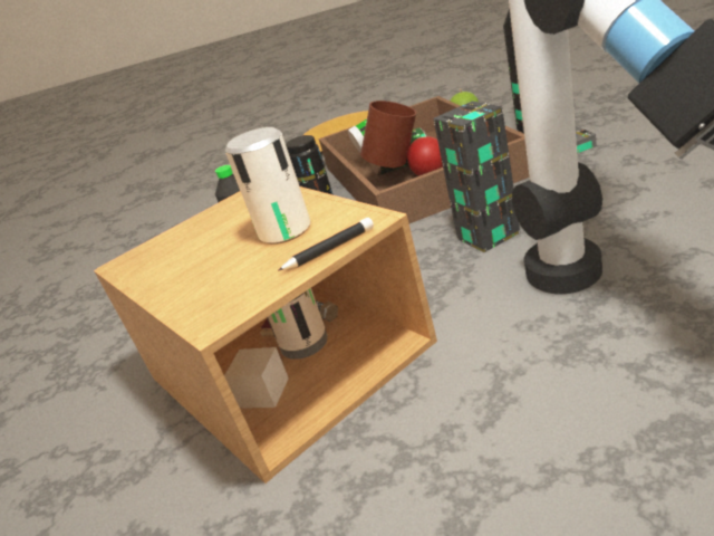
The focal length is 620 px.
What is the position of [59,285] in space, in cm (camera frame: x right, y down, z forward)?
(-60.5, 3.5, 126.8)

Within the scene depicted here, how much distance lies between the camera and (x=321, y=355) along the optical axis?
82.5 centimetres

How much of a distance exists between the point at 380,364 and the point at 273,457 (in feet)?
0.574

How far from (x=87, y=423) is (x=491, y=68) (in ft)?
4.721

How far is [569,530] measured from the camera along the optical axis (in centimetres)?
53.8

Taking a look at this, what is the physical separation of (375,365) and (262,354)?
14.1cm

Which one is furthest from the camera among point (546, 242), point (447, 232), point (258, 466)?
point (447, 232)

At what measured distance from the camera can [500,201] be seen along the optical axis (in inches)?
36.81

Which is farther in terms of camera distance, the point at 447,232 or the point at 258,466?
the point at 447,232

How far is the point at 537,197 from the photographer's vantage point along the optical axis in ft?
2.485

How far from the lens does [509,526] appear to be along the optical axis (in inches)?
21.91

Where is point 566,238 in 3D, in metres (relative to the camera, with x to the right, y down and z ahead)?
(0.268, -0.038, 0.795)

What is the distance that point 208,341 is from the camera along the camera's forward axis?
0.592m

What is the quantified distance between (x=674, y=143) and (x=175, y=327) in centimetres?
48.6

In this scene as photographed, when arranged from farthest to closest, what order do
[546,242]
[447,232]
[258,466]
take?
1. [447,232]
2. [546,242]
3. [258,466]

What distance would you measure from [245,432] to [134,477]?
19.3 centimetres

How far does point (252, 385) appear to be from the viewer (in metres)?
0.748

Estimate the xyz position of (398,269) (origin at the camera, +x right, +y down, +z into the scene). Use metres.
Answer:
(0.052, 0.002, 0.766)

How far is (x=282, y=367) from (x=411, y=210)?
422 millimetres

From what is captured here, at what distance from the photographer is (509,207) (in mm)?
947

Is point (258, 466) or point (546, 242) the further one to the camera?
point (546, 242)

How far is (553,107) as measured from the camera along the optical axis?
707mm
